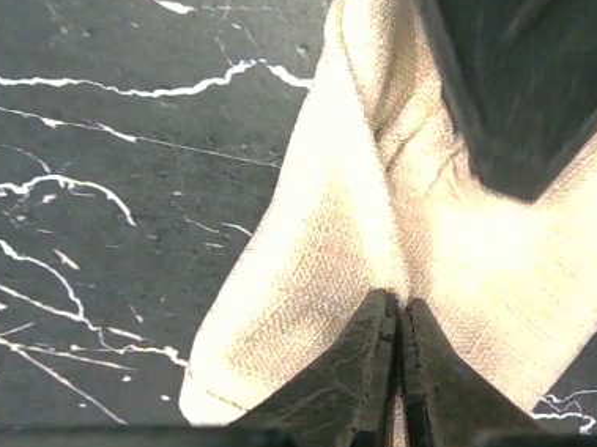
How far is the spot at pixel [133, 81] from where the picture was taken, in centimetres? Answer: About 16.9 cm.
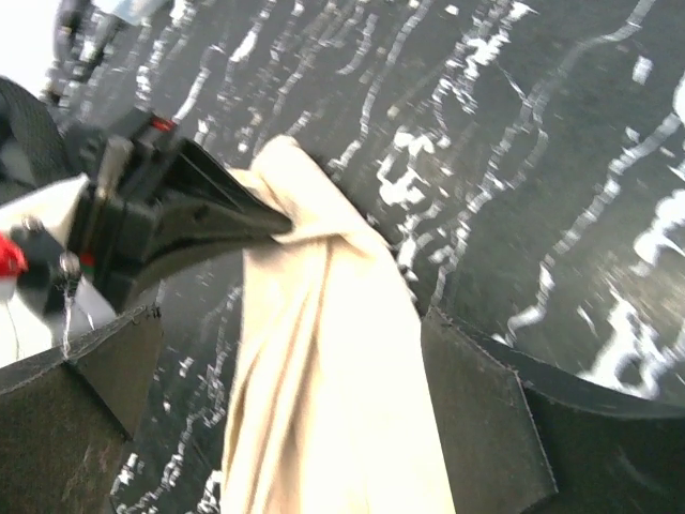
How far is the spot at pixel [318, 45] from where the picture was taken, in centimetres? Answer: About 30.9 cm.
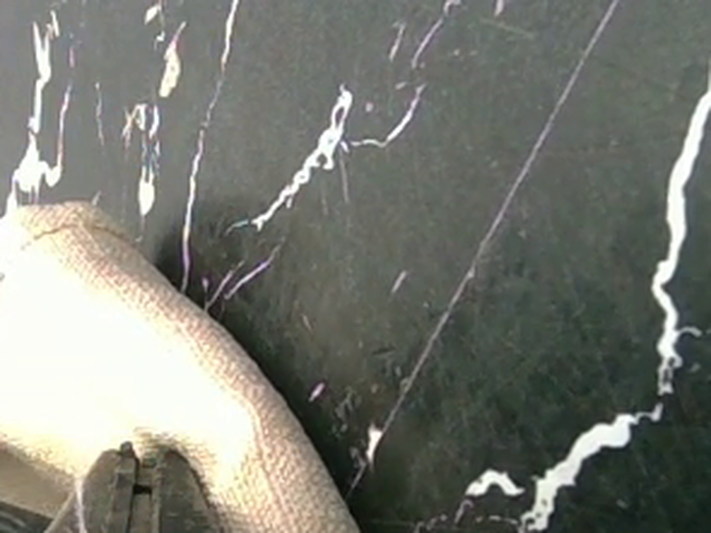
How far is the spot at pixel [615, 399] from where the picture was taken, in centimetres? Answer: About 9.2 cm.
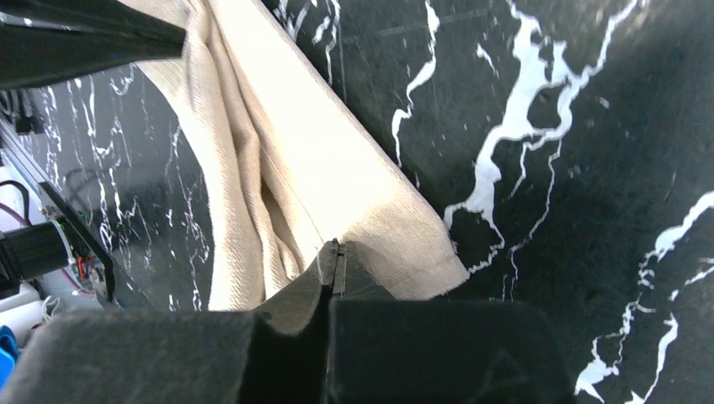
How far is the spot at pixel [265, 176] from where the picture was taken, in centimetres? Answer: About 17.3 cm.
